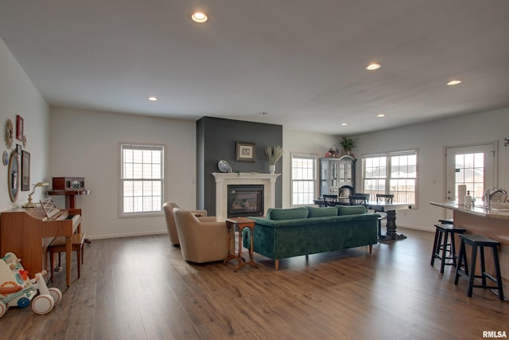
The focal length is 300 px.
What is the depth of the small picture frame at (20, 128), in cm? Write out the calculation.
Opposite edges: (19, 115), (19, 140)
Physical span ≈ 32.7 cm
Apparent span = 140 - 115 = 25 px
Depth = focal length × physical span / apparent span = 300 × 32.7 / 25 = 392.4 cm
